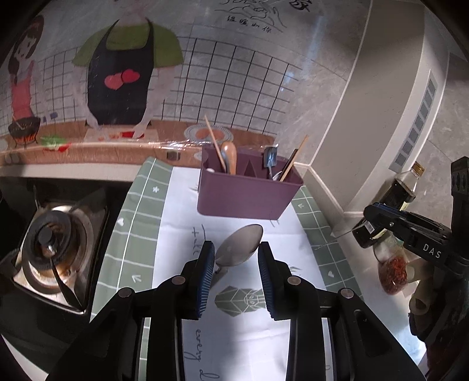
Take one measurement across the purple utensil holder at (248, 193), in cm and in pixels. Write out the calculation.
Actual size ≈ 13.6 cm
Opposite edges: (247, 218), (254, 151)
Size in the image = sqrt((254 - 247)^2 + (218 - 151)^2) = 67 px
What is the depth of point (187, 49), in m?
0.255
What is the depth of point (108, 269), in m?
0.196
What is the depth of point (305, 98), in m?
0.368
